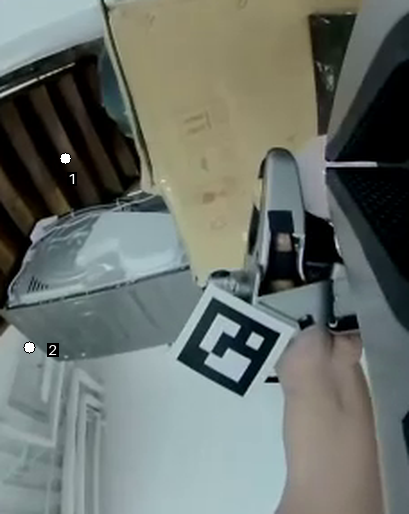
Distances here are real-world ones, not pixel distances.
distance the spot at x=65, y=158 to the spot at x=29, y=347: 161.8 cm.
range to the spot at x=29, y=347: 214.8 cm.
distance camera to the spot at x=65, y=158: 188.2 cm.
